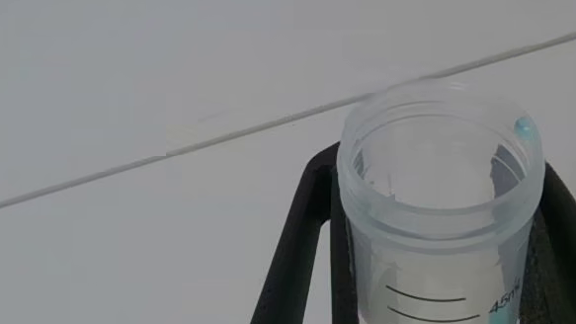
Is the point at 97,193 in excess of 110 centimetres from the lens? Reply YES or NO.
NO

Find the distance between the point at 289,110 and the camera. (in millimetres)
That's 428 millimetres.

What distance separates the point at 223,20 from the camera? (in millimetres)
Its depth is about 483 millimetres.

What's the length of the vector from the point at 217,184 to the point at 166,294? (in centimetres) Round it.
8 centimetres or so.

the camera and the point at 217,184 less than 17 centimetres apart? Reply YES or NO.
NO

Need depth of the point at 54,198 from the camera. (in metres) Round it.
Depth: 0.45 metres.

